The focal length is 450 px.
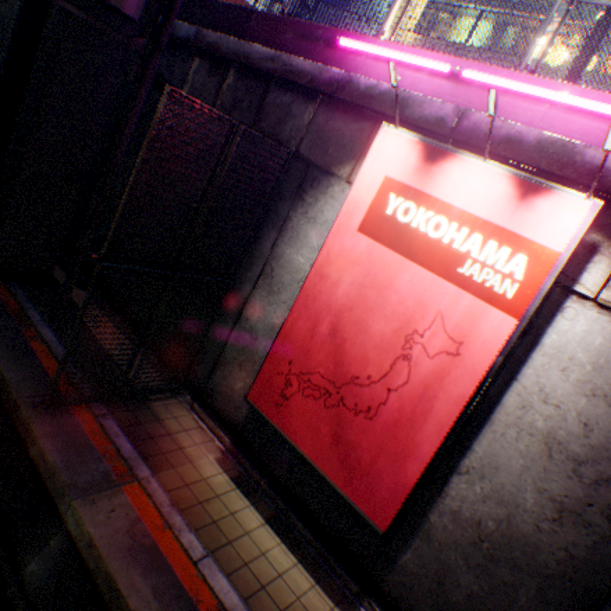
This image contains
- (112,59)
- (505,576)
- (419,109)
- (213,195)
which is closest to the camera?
(505,576)

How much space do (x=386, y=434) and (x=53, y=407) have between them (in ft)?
15.7

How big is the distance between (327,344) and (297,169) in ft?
10.2

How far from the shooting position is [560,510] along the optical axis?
16.4 feet

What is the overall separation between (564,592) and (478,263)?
3.63 metres

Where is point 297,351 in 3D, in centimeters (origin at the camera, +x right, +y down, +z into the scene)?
(-12, 63, 630)

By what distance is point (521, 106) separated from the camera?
5653 mm

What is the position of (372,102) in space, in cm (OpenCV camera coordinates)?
(97, -296, 632)

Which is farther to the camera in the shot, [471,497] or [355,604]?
[355,604]

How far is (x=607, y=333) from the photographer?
4.78m

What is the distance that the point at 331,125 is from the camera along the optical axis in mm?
6904

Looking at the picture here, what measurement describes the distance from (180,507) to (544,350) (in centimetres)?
506

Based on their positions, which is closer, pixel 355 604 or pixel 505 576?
pixel 505 576

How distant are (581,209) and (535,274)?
76cm

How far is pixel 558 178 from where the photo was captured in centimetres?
505

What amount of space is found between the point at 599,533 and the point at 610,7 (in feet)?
20.7

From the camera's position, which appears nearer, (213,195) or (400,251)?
(400,251)

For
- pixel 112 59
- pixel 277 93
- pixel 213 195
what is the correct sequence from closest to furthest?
1. pixel 213 195
2. pixel 277 93
3. pixel 112 59

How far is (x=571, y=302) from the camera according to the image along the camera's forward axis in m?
4.99

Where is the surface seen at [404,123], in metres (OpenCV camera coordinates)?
(1.39, -2.57, 6.12)

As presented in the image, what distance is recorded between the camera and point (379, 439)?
5.53 metres

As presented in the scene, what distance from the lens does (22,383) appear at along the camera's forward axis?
686 cm

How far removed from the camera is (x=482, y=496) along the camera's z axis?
545 cm
